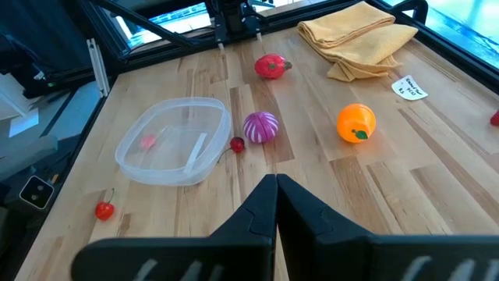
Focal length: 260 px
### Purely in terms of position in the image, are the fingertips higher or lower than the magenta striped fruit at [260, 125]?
Lower.

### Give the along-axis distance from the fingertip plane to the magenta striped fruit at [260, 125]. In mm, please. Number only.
287

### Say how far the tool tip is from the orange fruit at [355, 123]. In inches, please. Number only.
11.0

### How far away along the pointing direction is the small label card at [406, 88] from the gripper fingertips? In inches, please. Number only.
13.5

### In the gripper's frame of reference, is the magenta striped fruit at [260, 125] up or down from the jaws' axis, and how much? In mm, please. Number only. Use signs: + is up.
-61

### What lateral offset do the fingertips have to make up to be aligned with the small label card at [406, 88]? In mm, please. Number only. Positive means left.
-251

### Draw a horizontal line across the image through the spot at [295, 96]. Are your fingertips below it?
Yes.

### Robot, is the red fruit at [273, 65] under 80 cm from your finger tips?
Yes.

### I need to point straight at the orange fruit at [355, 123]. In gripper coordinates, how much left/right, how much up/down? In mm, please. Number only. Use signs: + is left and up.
[-130, -45]

